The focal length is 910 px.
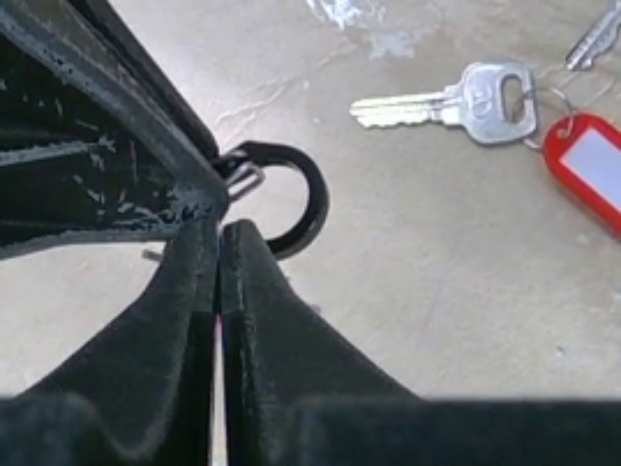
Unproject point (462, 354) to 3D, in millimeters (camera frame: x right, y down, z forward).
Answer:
(42, 33, 263)

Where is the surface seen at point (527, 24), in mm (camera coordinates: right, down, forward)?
(64, -62, 270)

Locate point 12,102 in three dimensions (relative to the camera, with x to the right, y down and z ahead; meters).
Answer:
(-0.042, -0.018, 0.125)

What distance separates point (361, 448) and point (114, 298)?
0.838 ft

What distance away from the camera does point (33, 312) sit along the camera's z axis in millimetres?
285

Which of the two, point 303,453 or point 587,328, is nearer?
point 303,453

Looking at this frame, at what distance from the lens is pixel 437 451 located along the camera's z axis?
0.04 metres

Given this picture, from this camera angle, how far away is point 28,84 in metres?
0.12

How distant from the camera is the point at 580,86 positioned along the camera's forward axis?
0.27 m

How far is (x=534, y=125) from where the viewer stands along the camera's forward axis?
0.27 m

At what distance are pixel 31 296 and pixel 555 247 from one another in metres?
0.16

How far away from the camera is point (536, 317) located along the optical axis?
261mm

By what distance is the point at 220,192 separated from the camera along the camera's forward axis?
0.521ft

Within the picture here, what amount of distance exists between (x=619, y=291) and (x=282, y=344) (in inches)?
7.33

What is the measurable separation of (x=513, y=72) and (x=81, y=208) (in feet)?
0.52

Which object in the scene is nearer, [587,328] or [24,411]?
[24,411]

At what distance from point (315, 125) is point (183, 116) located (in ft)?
0.42

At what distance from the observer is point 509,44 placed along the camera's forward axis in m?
0.27

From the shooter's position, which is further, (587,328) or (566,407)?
(587,328)

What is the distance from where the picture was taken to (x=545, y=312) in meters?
0.26

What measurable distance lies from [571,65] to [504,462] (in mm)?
247
